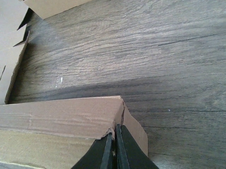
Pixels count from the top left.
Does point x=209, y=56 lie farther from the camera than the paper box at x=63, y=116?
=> yes
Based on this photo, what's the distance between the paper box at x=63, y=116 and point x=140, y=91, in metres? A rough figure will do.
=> approx. 0.12 m
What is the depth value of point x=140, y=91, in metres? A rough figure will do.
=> approx. 0.20 m
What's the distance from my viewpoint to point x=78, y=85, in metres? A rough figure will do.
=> approx. 0.25 m
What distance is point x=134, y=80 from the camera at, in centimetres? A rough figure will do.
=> approx. 21 cm
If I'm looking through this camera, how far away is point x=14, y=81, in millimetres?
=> approx. 319 mm
